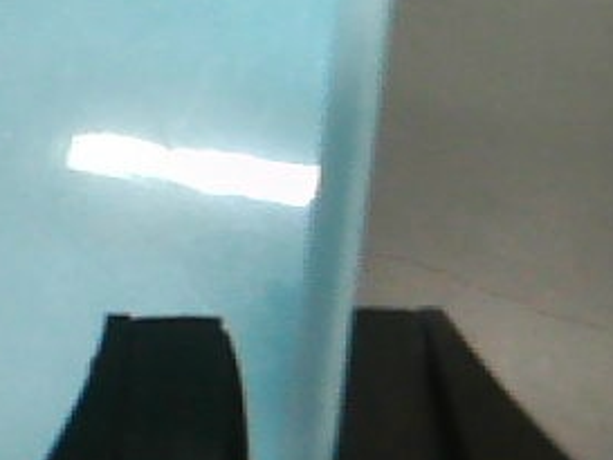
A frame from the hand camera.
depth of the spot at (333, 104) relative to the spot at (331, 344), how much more 10 centimeters
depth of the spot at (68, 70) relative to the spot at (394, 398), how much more 10 centimeters
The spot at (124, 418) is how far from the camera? 9 centimeters
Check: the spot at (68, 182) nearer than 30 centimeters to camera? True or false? true
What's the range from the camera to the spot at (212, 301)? 20 centimeters
